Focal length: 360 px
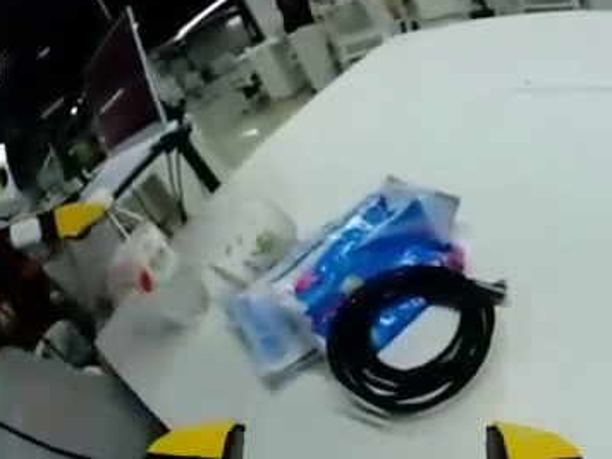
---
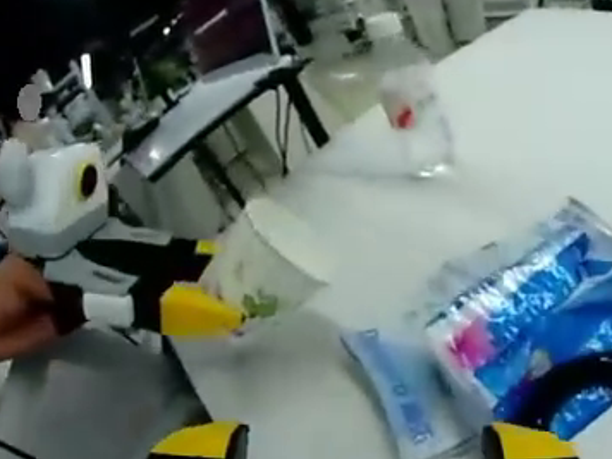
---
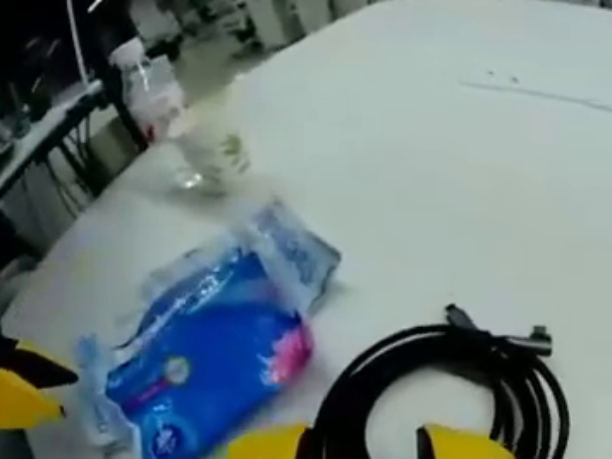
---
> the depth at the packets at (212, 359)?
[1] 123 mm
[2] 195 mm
2
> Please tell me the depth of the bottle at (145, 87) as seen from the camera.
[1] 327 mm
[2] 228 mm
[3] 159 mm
1
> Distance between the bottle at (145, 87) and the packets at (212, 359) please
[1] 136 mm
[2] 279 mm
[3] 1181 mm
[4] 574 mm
2
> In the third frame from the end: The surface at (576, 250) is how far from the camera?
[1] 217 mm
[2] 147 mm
1
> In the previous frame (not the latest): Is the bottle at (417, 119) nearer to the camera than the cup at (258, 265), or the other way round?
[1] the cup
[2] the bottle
1
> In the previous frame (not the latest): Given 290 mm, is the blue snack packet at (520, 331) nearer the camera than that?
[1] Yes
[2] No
1
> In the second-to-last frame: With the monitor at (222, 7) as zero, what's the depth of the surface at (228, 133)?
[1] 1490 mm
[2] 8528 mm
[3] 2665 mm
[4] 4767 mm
1
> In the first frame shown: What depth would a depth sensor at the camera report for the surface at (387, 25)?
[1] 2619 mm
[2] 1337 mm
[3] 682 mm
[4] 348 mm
1
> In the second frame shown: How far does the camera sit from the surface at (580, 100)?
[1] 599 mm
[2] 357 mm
2
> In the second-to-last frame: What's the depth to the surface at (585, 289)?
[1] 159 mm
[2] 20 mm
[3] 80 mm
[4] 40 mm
1
